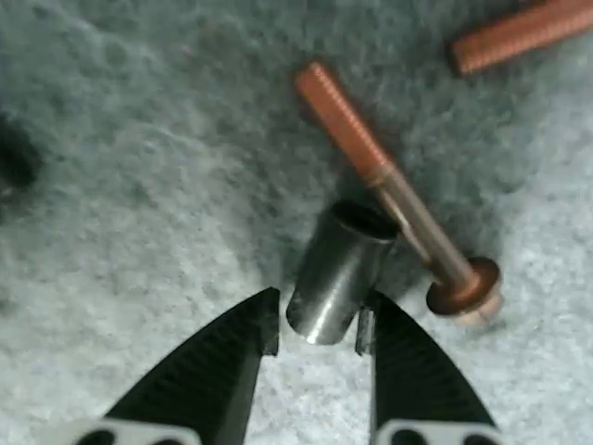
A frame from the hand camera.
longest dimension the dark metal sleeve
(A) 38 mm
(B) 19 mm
(A) 38 mm
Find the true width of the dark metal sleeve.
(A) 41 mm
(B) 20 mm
(B) 20 mm
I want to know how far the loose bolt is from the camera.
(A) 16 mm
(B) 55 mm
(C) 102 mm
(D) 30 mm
(C) 102 mm
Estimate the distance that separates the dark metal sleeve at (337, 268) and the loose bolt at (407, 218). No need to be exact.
21 mm
